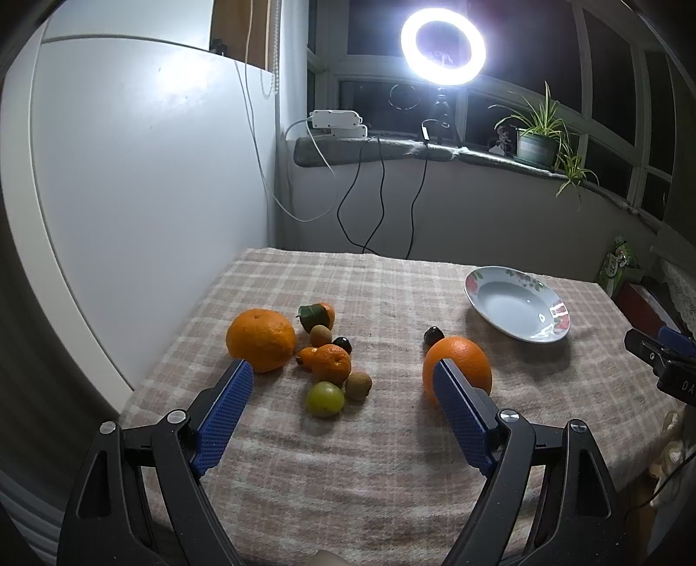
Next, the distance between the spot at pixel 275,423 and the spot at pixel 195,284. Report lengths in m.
Roughly 0.272 meters in a straight line.

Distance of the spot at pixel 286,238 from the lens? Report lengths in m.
About 0.794 meters from the camera.

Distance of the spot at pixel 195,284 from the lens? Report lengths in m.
The camera is 0.381 meters from the spot at pixel 195,284.

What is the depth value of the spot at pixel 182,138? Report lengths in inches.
It's 11.3 inches away.

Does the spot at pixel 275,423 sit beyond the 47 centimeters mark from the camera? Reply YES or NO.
NO.

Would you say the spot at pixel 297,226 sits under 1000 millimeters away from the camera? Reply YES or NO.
YES.

